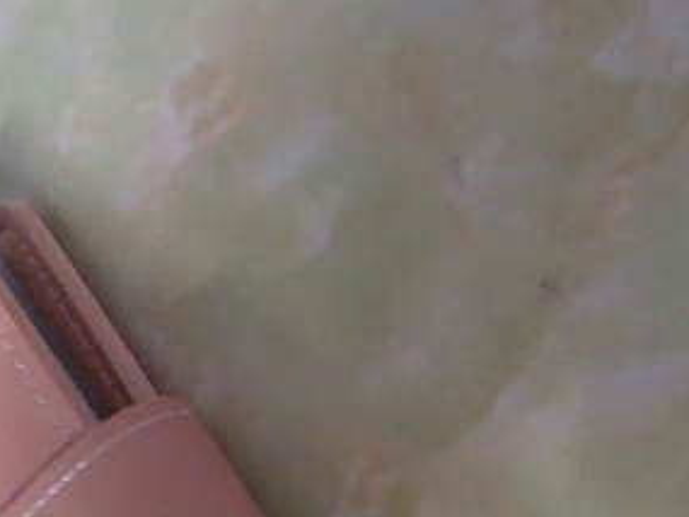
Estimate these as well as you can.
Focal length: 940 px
The range from the camera to the surface at column 528, row 508 is 9 centimetres.
The depth of the surface at column 172, row 351 is 12 centimetres.
Going straight from the surface at column 293, row 85 to the surface at column 172, row 351 covers 4 centimetres.
Seen from the camera, the surface at column 293, row 85 lies at a depth of 10 centimetres.
From the lens, the surface at column 378, row 170 is about 10 centimetres away.
The depth of the surface at column 327, row 457 is 10 centimetres.
The picture puts the surface at column 400, row 305 at a depth of 10 centimetres.
